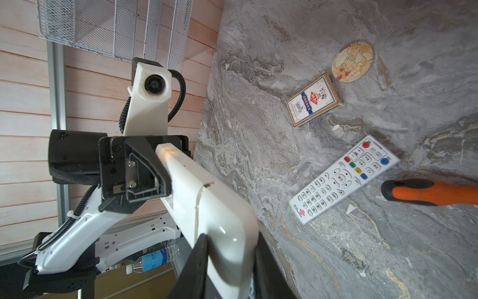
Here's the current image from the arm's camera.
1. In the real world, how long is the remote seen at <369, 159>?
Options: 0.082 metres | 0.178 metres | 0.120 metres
0.178 metres
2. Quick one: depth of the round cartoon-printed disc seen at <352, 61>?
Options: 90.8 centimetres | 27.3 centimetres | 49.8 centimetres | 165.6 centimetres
27.3 centimetres
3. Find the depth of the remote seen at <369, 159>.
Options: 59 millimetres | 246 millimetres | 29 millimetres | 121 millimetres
246 millimetres
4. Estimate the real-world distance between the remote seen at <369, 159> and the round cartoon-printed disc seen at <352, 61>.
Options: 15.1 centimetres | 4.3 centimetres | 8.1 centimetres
15.1 centimetres
